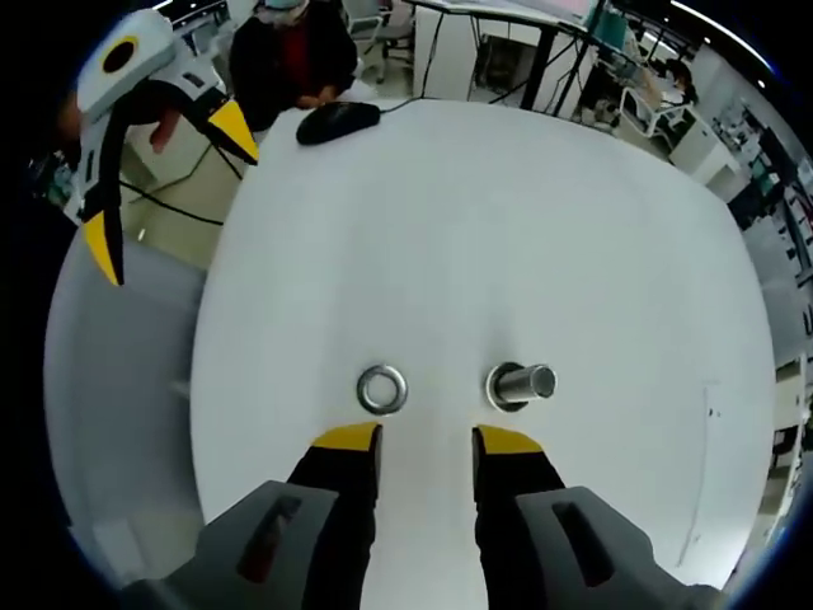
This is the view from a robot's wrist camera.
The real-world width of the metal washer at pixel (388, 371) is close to 0.03 metres.
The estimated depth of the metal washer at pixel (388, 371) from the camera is 0.19 metres.
